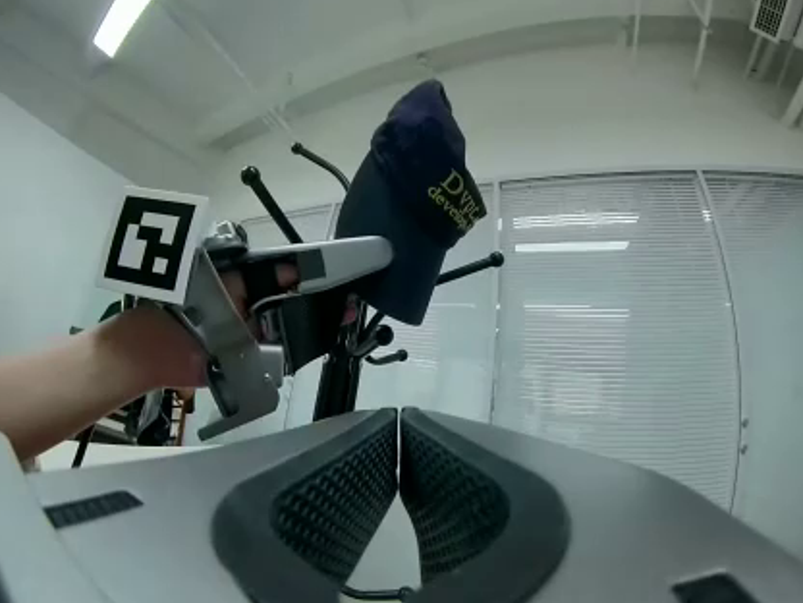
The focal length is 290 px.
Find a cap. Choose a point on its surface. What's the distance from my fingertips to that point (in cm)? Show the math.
Where the fingertips would meet: at (384, 411), depth ≈ 10.7 cm
Cap: at (412, 194), depth ≈ 22.3 cm
Forward = object depth - fingertip depth = 22.3 - 10.7 = 11.6 cm
Right of the fingertips ≈ 1.4 cm
Down from the fingertips ≈ -11.5 cm
Total distance = √(forward² + right² + down²) = √(11.6² + 1.4² + (-11.5)²) = 16.4 cm
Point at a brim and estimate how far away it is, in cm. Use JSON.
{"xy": [404, 290], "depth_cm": 22.8}
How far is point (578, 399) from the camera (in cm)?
110.6
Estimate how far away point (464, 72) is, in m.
1.917
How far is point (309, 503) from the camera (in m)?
0.062
